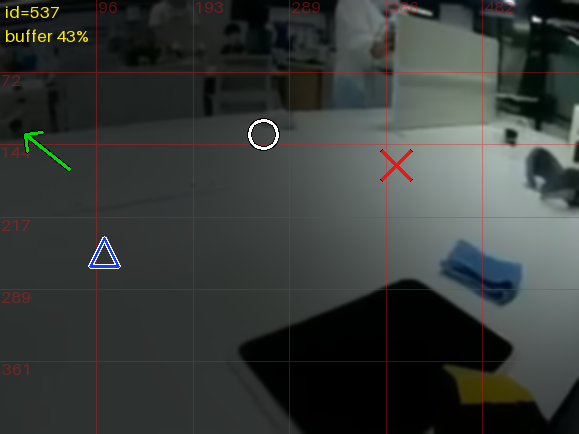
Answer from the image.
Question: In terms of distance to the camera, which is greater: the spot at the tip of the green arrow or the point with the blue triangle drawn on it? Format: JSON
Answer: {"result": "spot at the tip of the green arrow"}

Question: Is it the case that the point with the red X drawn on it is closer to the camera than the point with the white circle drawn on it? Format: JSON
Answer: {"result": true}

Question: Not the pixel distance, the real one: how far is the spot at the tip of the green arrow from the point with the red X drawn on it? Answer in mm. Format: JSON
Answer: {"result_mm": 1983}

